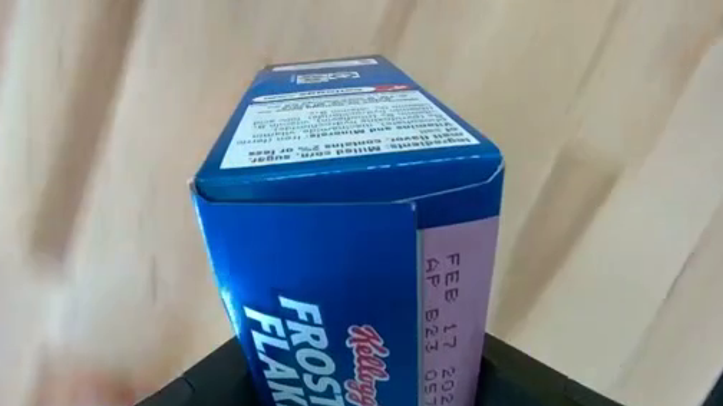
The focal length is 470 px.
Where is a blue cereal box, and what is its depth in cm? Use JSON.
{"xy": [347, 184], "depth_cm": 5.7}
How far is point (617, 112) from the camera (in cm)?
19.7
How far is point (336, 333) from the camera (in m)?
0.067
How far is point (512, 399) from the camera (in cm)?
7.4
